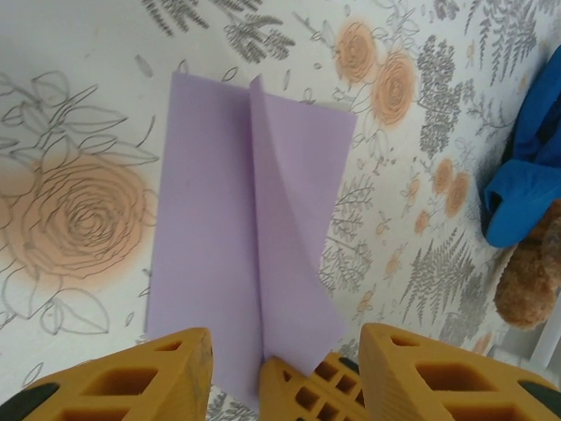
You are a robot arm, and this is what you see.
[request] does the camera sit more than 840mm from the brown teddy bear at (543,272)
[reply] No.
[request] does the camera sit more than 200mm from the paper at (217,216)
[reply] No.
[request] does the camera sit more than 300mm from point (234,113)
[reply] No.
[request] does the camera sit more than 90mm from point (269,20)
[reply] Yes.
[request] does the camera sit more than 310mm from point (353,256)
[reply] No.
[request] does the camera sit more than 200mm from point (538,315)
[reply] Yes.
